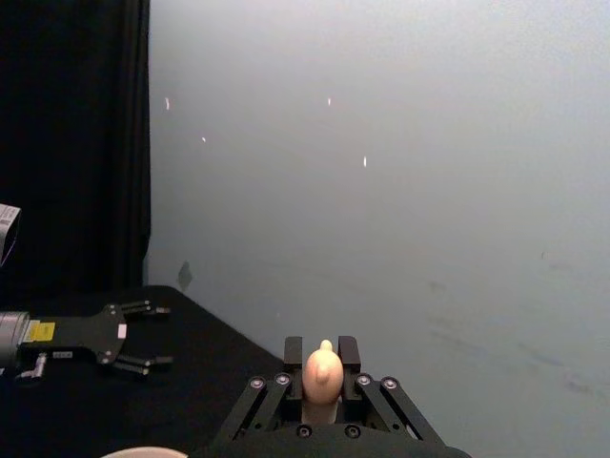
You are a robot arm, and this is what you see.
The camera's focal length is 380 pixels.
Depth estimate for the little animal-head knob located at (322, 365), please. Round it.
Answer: 0.14 m
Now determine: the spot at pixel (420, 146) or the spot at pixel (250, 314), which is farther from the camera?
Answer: The spot at pixel (250, 314)
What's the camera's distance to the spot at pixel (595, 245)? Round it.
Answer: 0.35 m
